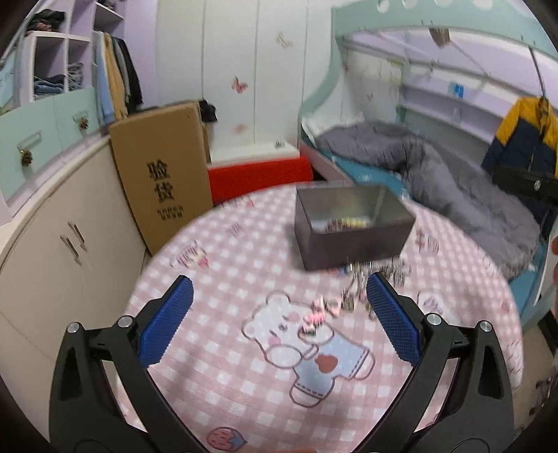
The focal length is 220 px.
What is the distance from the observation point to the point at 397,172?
1.206m

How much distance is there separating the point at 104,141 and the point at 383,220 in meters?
1.098

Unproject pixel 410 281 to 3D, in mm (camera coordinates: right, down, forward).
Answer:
(170, 87, 236)

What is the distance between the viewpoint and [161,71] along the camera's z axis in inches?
43.91

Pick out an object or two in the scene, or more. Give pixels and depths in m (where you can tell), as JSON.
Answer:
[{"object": "pendant", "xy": [348, 299], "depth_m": 0.222}, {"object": "pink checked cloth", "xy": [244, 366], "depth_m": 0.160}, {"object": "grey metal tin", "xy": [352, 227]}]

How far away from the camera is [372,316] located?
0.202 metres

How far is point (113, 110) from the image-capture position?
757 millimetres

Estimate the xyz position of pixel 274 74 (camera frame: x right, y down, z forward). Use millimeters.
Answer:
(-44, -1084, 1411)

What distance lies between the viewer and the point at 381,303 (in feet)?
0.299

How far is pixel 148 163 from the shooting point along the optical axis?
33.54 inches

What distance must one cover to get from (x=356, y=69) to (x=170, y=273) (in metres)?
2.058

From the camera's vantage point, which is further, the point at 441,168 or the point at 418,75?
the point at 418,75

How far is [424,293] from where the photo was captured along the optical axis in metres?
0.218

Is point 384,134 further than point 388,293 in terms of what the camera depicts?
Yes

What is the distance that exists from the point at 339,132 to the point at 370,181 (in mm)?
579

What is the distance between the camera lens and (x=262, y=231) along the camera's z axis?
1.042 feet

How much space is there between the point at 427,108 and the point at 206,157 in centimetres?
201.0

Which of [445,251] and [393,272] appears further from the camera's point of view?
[445,251]
